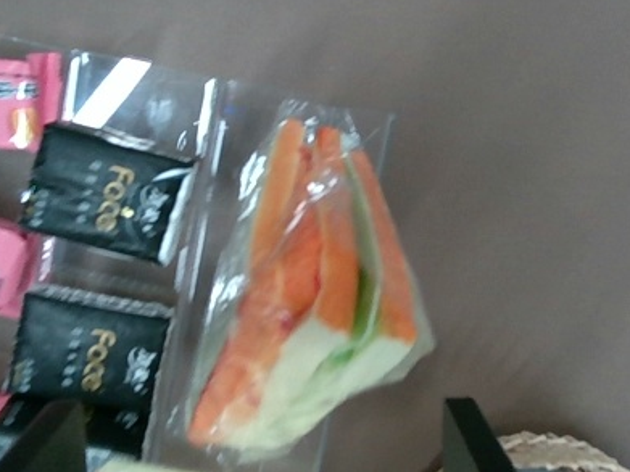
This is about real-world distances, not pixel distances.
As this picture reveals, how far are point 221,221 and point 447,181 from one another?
0.528 feet

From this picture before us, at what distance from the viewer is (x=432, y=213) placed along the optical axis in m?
0.444

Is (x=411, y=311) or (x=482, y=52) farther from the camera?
(x=482, y=52)

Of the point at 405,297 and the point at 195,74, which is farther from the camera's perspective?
the point at 195,74

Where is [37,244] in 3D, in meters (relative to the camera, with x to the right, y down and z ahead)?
(-0.162, 0.004, 0.361)

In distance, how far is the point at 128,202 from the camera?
11.70 inches

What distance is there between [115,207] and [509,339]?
1.020 ft

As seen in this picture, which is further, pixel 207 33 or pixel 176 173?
pixel 207 33

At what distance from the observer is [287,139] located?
256 millimetres

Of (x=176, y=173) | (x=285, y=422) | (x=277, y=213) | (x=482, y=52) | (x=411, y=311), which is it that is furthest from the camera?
(x=482, y=52)

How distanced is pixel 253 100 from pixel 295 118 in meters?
0.031

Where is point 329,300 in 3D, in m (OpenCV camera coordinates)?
(0.004, 0.018, 0.181)

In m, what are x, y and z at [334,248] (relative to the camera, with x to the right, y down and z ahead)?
(0.006, 0.004, 0.192)

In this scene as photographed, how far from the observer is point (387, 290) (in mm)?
183

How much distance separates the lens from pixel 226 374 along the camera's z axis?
0.710 ft

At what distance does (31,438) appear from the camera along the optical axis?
0.404 feet

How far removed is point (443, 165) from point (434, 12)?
10.5 centimetres

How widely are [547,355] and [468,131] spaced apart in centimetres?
18.2

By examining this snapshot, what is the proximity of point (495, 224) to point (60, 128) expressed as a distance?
0.301 m

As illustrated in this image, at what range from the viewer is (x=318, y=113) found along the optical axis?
0.419 metres

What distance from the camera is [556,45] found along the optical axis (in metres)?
0.428

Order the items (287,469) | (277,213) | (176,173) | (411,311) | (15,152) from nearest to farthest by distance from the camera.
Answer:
(411,311) → (277,213) → (176,173) → (15,152) → (287,469)

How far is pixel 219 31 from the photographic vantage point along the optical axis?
0.400m
